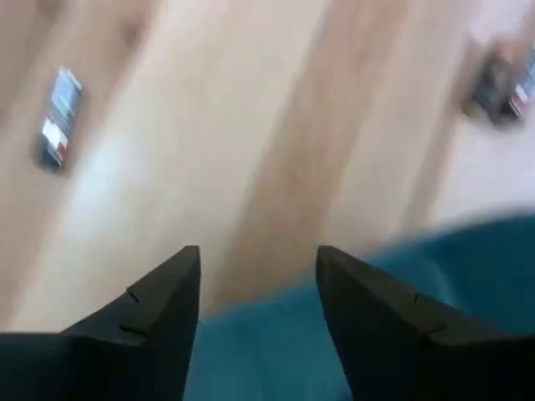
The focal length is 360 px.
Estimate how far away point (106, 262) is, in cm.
19.0
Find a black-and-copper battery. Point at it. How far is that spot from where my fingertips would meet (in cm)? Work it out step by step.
Where the fingertips would meet: pixel (256, 267), depth ≈ 11.0 cm
Black-and-copper battery: pixel (65, 101), depth ≈ 19.1 cm
Forward = object depth − fingertip depth = 19.1 − 11.0 = 8.1 cm
Right of the fingertips ≈ -9.4 cm
Down from the fingertips ≈ -7.4 cm
Straight-line distance = √(forward² + right² + down²) = √(8.1² + (-9.4)² + (-7.4)²) = 14.4 cm
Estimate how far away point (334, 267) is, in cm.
9.1
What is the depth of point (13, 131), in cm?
18.8
